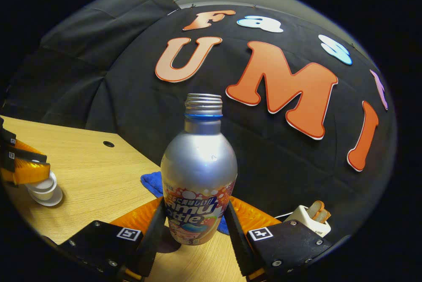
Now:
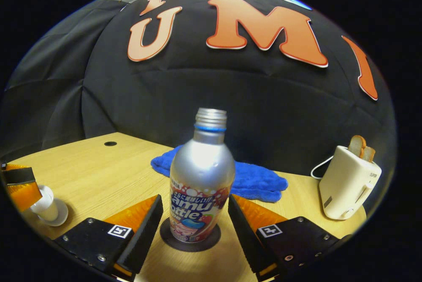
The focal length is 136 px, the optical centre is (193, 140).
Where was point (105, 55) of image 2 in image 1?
[136, 59]
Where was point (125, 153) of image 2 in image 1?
[119, 159]
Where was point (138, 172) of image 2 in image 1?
[128, 181]
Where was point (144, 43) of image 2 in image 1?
[174, 65]
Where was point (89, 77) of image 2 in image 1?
[113, 72]
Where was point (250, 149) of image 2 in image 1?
hidden
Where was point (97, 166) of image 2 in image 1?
[93, 163]
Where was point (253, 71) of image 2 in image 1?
[252, 128]
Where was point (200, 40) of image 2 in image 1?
[222, 84]
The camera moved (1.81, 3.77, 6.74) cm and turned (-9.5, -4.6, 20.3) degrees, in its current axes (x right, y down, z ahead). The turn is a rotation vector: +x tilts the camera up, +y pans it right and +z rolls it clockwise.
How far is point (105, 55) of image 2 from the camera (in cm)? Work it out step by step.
In image 1: (136, 59)
Lens distortion: too large to triangulate
Depth by eye ~ 45.4 cm
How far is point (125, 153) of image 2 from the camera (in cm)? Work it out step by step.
In image 1: (119, 159)
Lens distortion: too large to triangulate
Depth by eye ~ 37.6 cm
